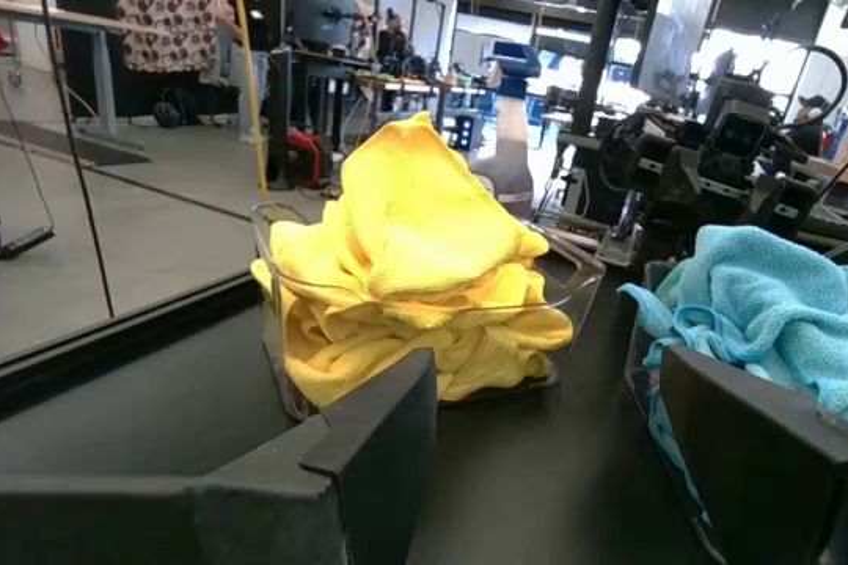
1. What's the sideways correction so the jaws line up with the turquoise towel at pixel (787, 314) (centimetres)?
It comes to 15.0 cm right.
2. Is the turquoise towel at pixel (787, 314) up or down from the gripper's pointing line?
It's down in the gripper's frame.
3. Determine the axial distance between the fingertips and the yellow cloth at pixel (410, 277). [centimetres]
18.3 cm in the pointing direction.
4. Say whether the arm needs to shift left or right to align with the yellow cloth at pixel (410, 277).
left
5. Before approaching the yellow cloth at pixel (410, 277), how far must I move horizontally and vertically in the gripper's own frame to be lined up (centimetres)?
Go 6.3 cm left and 3.9 cm down.
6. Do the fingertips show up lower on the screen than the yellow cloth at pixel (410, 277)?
Yes.
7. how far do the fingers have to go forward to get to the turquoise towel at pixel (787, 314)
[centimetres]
It's 16.5 cm.
